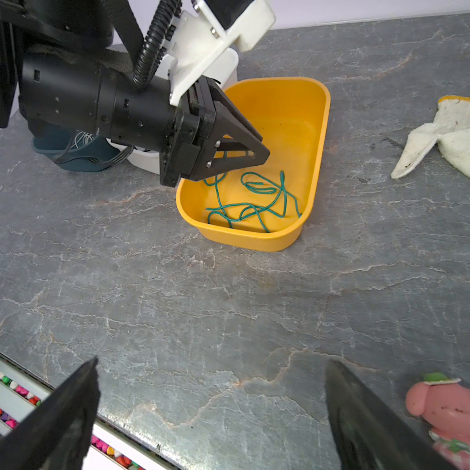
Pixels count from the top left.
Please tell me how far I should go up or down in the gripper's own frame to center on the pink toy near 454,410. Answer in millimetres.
Shift 118 mm down.
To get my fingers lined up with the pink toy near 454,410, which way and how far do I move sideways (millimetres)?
Maybe 185 mm right.
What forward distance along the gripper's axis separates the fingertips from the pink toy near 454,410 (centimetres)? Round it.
5 cm or so.
